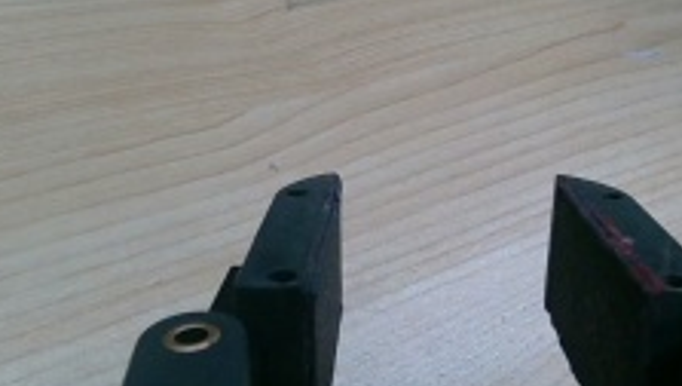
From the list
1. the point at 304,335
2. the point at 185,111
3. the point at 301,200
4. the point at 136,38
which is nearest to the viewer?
the point at 304,335

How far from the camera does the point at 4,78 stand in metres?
0.204

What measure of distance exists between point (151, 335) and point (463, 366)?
3.64 inches

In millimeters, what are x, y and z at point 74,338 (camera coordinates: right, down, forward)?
(-57, 31, 145)

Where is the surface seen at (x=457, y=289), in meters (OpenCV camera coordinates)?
(0.029, 0.024, 0.161)

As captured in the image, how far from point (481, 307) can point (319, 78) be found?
9.6 cm

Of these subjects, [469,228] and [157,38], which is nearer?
[469,228]

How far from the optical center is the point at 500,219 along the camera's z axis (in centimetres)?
17.8

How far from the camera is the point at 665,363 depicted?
0.071 metres

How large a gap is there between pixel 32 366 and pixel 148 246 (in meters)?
0.037

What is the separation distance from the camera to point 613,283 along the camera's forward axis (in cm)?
7.8

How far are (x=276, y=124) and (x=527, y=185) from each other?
0.075 metres

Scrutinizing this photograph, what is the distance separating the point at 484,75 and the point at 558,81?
26 millimetres

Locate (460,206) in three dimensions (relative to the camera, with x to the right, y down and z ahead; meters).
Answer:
(0.033, 0.004, 0.180)

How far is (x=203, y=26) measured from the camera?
232 mm

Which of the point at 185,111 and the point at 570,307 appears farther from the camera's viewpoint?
the point at 185,111

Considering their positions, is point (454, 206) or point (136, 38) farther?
point (136, 38)

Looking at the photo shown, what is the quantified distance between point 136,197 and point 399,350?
0.079 meters

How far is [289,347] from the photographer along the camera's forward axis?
74 mm

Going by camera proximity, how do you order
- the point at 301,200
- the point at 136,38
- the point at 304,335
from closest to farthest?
the point at 304,335 → the point at 301,200 → the point at 136,38

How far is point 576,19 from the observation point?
25.5 cm

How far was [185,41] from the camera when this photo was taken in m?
0.225

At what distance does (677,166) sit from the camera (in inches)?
7.80
